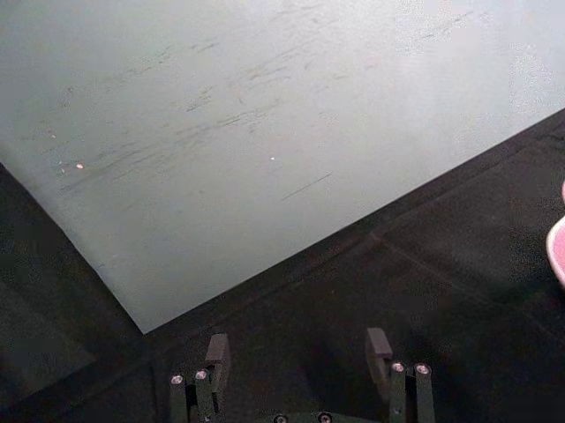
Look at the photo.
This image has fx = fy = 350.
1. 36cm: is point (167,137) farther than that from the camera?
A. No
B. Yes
B. Yes
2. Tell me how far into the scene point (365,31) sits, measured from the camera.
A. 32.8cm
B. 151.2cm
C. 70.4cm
C. 70.4cm
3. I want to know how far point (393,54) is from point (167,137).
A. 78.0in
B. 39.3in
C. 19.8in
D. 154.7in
C. 19.8in
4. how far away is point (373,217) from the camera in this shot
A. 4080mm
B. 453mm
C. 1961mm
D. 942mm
B. 453mm
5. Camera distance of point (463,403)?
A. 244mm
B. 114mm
A. 244mm
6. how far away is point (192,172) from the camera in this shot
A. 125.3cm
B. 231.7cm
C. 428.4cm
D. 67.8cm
D. 67.8cm
